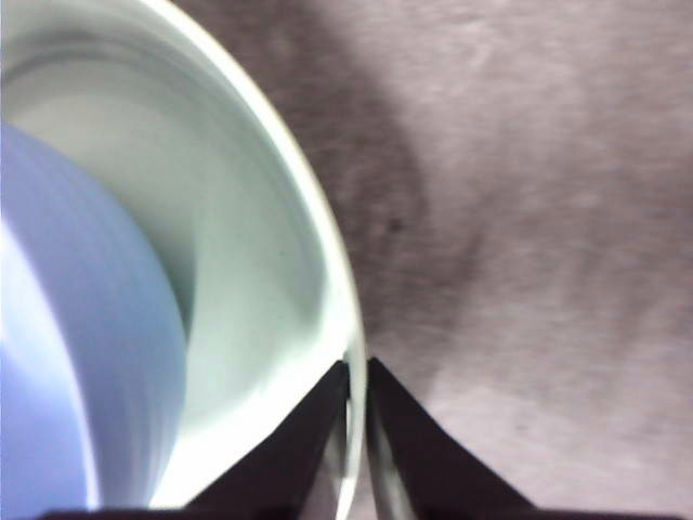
- what is distance of the surface at column 509, row 204 to the camera
No need to be exact. Answer in a sentence.
- Seen from the camera, the surface at column 509, row 204 lies at a depth of 5 inches.
- what is distance of the surface at column 82, row 349 to the camera
No need to be exact. Answer in a sentence.
- Seen from the camera, the surface at column 82, row 349 lies at a depth of 3 inches.
- what is distance of the surface at column 612, row 349 to the camera
No need to be exact. Answer in a sentence.
- Seen from the camera, the surface at column 612, row 349 lies at a depth of 4 inches.
- what is distance of the surface at column 491, row 39 to the camera
No need to be exact. Answer in a sentence.
- Seen from the camera, the surface at column 491, row 39 lies at a depth of 4 inches.
- what is distance of the surface at column 255, row 325 to the camera
No need to be exact. Answer in a sentence.
- Seen from the camera, the surface at column 255, row 325 lies at a depth of 6 inches.
- what is distance of the surface at column 649, row 89 to the camera
No need to be exact. Answer in a sentence.
- Seen from the camera, the surface at column 649, row 89 lies at a depth of 4 inches.
- Please tell me the depth of the surface at column 383, row 68 as seen from the camera. No need to be exact. Answer in a sentence.
- The estimated depth of the surface at column 383, row 68 from the camera is 5 inches.
- Could you tell me how far apart the surface at column 491, row 39 and the surface at column 612, row 349 really are? No need to be exact. Answer in a sentence.
- Going straight from the surface at column 491, row 39 to the surface at column 612, row 349 covers 3 inches.
